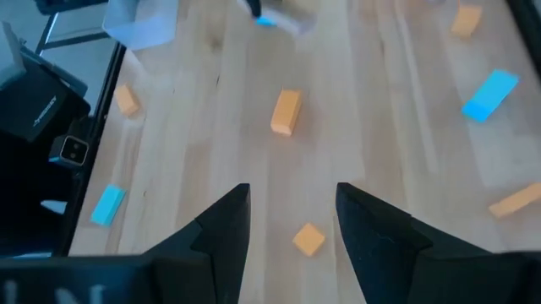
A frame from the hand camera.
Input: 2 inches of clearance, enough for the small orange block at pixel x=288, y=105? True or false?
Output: true
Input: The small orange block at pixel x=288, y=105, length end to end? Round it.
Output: 3 inches
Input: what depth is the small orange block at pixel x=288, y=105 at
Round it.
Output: 16 inches
